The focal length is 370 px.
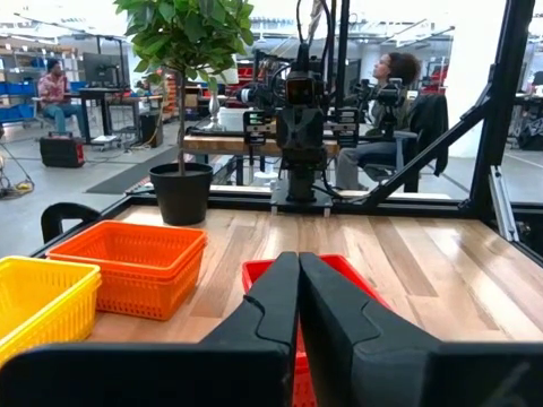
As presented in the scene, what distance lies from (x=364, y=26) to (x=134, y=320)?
459.6 centimetres

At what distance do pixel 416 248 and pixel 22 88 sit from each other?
5225 millimetres

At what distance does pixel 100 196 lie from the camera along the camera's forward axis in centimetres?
350.1

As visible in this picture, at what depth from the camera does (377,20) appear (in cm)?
421.8

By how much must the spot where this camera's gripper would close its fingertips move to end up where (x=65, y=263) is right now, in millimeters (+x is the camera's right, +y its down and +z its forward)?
(-220, 42, 260)

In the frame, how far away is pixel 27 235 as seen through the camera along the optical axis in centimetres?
264.0

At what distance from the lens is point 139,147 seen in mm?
5443

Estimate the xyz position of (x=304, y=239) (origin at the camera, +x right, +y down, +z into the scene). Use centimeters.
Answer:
(5.8, 6.2, 63.9)

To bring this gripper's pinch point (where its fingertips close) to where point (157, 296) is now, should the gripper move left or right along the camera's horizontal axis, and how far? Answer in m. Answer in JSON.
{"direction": "left", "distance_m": 0.131}

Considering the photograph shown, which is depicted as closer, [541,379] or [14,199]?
[541,379]

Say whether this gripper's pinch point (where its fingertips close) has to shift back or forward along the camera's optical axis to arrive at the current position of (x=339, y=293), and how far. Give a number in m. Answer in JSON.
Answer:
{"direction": "back", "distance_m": 0.033}

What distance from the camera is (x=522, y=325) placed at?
41.2 cm

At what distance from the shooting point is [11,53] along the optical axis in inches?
169.73

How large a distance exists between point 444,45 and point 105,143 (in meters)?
4.525

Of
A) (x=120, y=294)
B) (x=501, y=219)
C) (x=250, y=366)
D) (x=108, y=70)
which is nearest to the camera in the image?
(x=250, y=366)

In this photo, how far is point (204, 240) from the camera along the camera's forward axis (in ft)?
1.527

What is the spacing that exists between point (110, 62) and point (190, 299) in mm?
5299

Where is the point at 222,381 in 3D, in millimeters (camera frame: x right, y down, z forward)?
(-5, 17, 35)

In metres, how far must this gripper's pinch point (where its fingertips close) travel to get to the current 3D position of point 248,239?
0.529

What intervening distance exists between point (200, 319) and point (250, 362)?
407 mm

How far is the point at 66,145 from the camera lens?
430.3 centimetres

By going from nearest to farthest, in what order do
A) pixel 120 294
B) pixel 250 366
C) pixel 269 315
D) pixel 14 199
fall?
pixel 250 366 → pixel 269 315 → pixel 120 294 → pixel 14 199

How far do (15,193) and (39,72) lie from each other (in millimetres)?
1984

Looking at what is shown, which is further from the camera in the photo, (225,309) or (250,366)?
(225,309)

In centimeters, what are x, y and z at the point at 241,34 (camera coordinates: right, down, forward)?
(-5.0, -28.3, 61.3)

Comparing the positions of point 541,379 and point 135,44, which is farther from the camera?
point 135,44

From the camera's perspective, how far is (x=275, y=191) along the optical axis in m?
0.817
